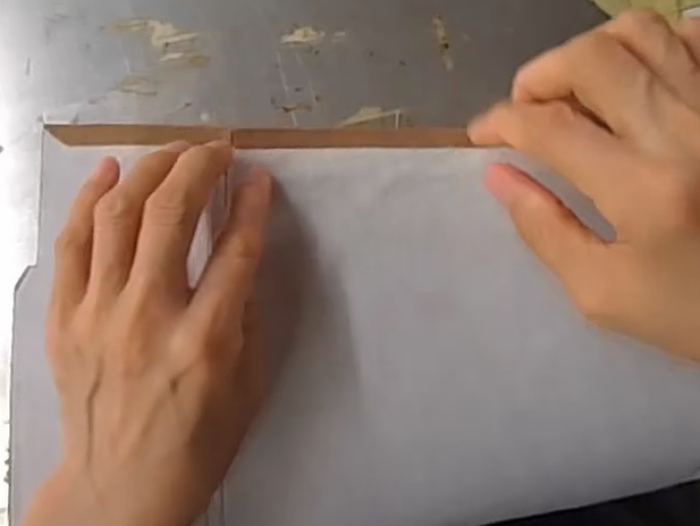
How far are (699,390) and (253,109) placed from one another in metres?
0.215

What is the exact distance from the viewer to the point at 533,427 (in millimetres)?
306

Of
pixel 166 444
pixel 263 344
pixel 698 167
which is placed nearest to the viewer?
pixel 698 167

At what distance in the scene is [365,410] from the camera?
0.986 feet

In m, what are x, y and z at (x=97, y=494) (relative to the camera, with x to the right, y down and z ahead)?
(-0.090, 0.082, 0.255)

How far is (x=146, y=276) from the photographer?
244mm

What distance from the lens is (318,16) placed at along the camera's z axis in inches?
12.08

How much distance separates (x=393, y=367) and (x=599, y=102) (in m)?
0.130

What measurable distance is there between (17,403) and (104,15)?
0.563ft

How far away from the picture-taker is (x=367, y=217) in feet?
0.991

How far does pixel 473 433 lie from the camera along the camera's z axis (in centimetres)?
30.7

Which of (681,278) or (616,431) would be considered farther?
(616,431)

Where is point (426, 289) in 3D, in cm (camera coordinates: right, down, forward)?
(3.1, 1.1, 30.3)

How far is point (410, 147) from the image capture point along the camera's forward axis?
30.3 cm

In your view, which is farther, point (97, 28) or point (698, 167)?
point (97, 28)

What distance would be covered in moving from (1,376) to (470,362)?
201 millimetres

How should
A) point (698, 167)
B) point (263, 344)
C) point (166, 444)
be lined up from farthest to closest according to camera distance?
point (263, 344), point (166, 444), point (698, 167)

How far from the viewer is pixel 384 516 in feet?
1.045

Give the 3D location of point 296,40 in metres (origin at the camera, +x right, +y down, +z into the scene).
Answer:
(-0.023, -0.094, 0.307)

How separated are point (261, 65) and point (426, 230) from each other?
98 mm

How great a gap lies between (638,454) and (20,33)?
1.047ft

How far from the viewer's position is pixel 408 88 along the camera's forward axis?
304 millimetres

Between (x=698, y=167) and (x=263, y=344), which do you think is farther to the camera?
(x=263, y=344)
